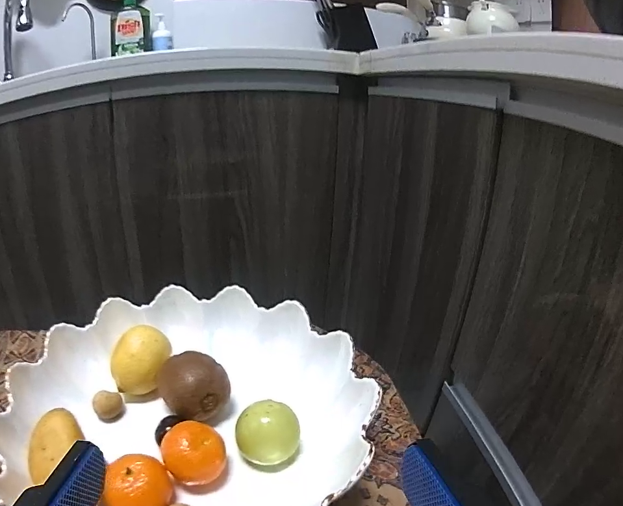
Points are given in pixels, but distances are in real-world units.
If I drew a straight line from the spot at 394,278 to the spot at 481,219, how long would it be? No need to be exact. Say it as you would aloud. Answer: Nine inches
If I drew a straight line from the spot at 240,471 to the spot at 260,138, how long would it be? No need to be exact. Say it as you would aloud. Answer: Twenty-two inches
If I drew a straight line from the spot at 197,114 to the spot at 319,383, how long would it be? No need to be exact. Say it as you would aloud. Answer: Twenty-one inches
ok so the spot at 260,138 and the spot at 254,456, which one is further away from the camera in this shot Answer: The spot at 260,138
I need to know which is nearer the camera, the spot at 481,219 or the spot at 319,383. Answer: The spot at 319,383
What's the camera depth reading for the spot at 197,114? No need to be exact. Say it as you would aloud. Answer: Twenty-five inches
